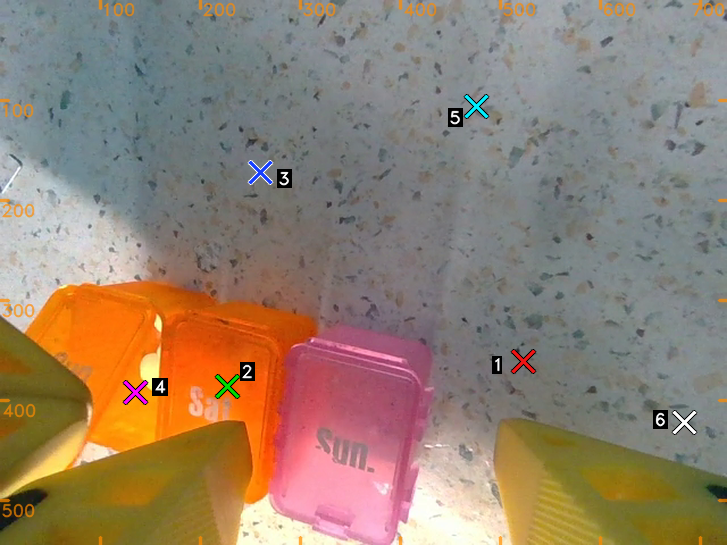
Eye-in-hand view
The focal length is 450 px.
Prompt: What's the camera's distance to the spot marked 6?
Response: around 3.6 inches

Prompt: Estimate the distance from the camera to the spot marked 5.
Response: around 3.8 inches

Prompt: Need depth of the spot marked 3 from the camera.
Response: around 4.4 inches

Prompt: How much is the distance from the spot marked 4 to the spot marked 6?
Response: around 4.7 inches

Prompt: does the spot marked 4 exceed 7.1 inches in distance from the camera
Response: nope

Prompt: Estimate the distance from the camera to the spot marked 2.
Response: around 3.7 inches

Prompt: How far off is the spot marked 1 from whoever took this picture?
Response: around 3.9 inches

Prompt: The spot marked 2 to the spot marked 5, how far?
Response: around 3.2 inches

